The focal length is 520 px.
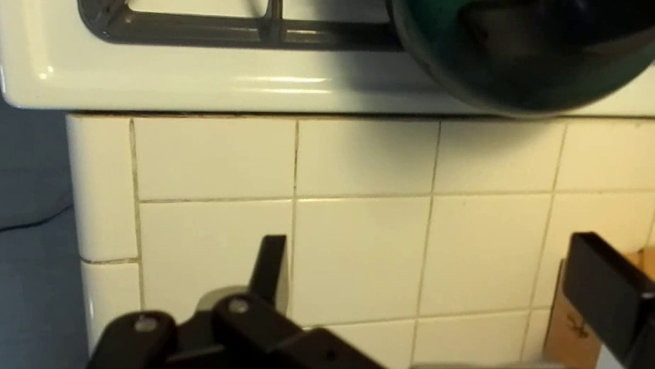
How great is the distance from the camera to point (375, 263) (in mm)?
423

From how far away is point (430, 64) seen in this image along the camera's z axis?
293mm

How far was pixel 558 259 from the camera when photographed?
46.2 centimetres

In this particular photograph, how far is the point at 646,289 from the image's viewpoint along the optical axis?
125mm

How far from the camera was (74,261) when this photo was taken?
1314mm

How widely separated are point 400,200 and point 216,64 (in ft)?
0.566

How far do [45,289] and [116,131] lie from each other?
1.163m

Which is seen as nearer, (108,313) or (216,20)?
(216,20)

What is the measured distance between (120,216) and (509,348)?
0.358m

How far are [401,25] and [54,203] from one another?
3.949ft

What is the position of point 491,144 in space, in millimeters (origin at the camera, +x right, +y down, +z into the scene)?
(130, -32, 411)

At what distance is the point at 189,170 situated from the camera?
36.9 centimetres

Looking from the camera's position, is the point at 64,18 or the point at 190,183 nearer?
the point at 64,18

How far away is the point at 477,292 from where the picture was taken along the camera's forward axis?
1.488 ft

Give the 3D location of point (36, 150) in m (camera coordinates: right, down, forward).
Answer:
(-0.677, -0.080, 1.219)

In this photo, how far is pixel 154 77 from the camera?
0.347 meters

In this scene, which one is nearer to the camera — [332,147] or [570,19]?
[570,19]
